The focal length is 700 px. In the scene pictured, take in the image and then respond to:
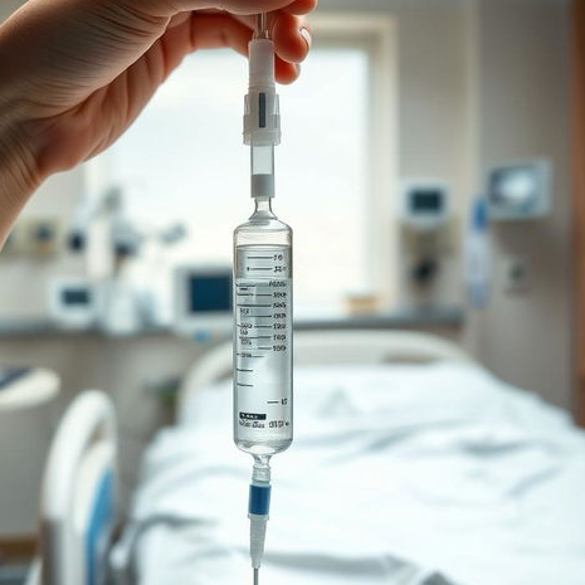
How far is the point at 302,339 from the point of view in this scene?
2781 millimetres

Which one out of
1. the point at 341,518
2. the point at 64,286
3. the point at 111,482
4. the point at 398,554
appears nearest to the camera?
the point at 398,554

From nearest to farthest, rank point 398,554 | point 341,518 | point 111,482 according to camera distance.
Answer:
point 398,554 → point 341,518 → point 111,482

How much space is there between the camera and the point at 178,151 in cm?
296

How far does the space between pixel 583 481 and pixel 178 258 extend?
1.92 meters

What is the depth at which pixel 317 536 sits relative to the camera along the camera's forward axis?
1.16 metres

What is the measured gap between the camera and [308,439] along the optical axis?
178 cm

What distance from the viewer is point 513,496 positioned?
4.87 ft

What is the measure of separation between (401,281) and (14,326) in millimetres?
1614

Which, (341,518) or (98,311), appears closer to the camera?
(341,518)

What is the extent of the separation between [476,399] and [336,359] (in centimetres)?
80

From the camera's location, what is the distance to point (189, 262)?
2.74 meters

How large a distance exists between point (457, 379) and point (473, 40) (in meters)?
1.53

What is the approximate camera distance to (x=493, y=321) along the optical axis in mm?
3012

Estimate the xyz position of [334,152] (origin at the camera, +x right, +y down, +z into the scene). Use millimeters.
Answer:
(176, -596, 3063)

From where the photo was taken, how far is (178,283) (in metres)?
2.65

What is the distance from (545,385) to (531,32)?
1.47 meters

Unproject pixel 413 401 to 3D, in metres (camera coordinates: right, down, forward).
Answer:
(0.35, 0.32, 2.05)

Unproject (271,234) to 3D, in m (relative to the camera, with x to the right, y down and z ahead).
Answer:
(-0.02, -0.05, 0.56)

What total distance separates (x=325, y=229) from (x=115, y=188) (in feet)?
2.98

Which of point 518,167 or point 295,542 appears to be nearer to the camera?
point 295,542

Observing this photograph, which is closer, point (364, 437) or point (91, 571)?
point (91, 571)

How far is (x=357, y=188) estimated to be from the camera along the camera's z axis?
3110 millimetres
